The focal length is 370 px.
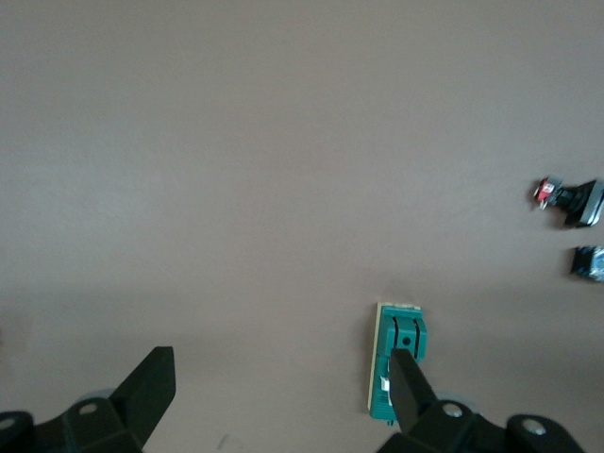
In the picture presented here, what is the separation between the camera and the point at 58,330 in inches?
15.90

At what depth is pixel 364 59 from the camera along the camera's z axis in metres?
0.420

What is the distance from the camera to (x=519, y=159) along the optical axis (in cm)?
42.1

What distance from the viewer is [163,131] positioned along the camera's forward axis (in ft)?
1.352

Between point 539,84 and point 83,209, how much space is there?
0.544 m

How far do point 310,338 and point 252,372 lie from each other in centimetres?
7.5

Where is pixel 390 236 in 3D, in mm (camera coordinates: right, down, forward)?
(97, 7, 415)

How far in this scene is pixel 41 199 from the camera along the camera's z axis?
40.7 centimetres

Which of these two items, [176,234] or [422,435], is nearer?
[422,435]

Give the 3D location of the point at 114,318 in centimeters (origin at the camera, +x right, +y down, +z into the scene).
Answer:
(-21.3, 9.8, 40.6)

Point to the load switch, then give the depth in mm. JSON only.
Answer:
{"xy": [404, 337], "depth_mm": 365}

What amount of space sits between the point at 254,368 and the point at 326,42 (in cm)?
37.9

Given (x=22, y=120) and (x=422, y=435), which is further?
(x=22, y=120)

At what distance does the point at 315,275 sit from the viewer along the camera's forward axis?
412 mm

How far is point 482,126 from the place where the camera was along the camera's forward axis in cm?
42.1

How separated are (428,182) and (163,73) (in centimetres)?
32.7

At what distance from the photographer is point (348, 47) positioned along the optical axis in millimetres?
420
